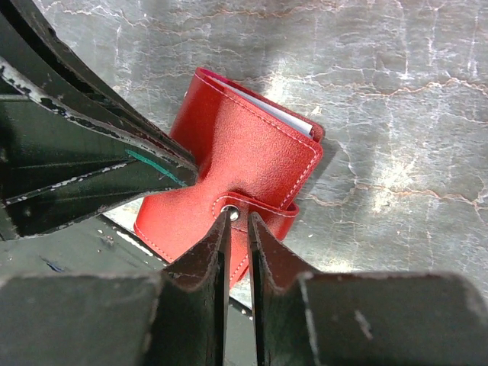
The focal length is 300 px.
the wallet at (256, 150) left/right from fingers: Right 0.4 inches
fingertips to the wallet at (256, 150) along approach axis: 1.0 inches
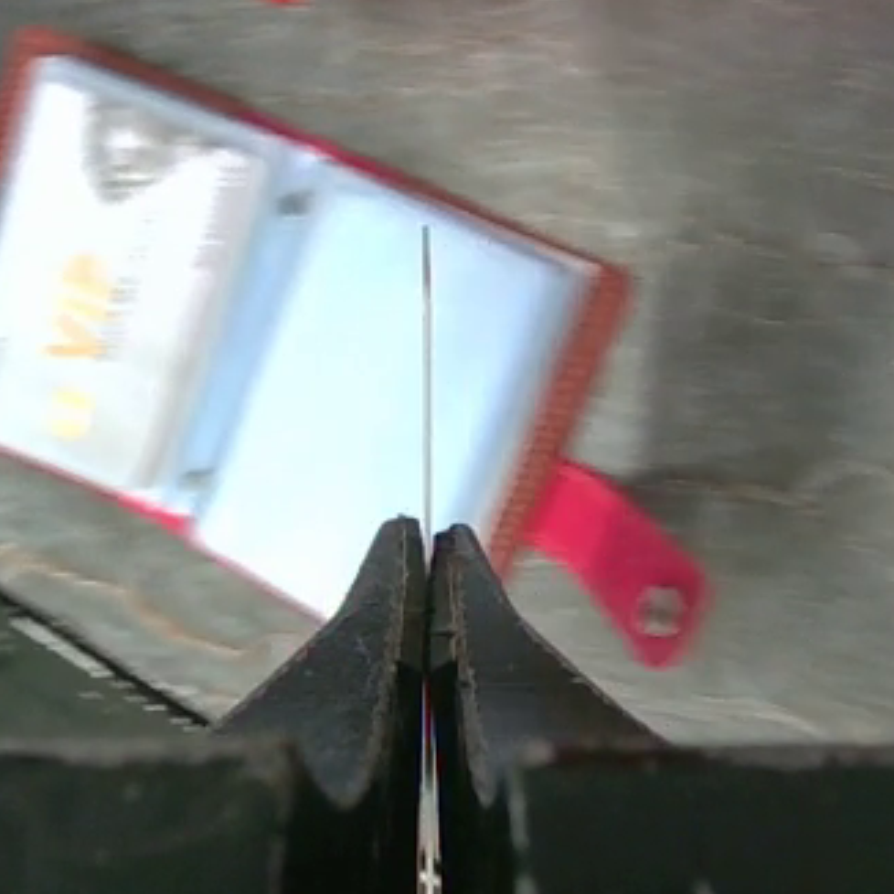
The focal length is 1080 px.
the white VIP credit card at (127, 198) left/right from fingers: Left 2.8 inches
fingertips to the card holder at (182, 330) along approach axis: 3.9 inches
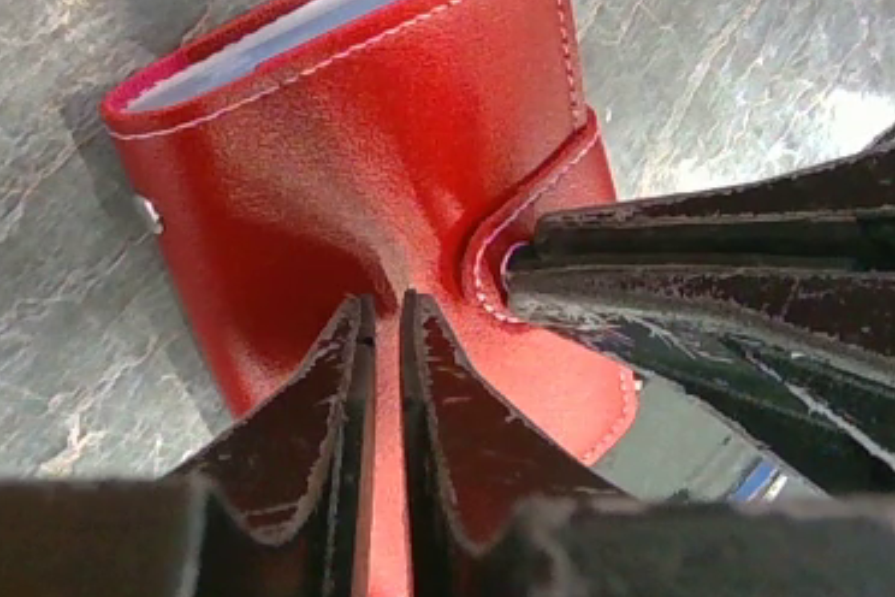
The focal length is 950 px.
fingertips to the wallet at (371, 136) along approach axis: 0.7 inches
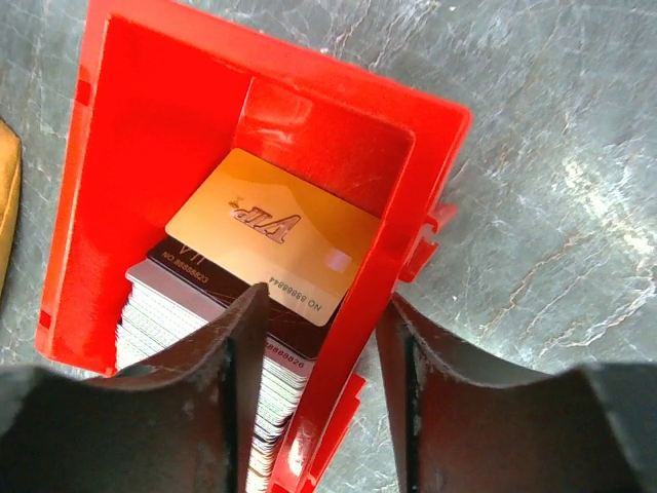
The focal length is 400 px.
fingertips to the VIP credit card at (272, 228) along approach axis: 1.4 inches
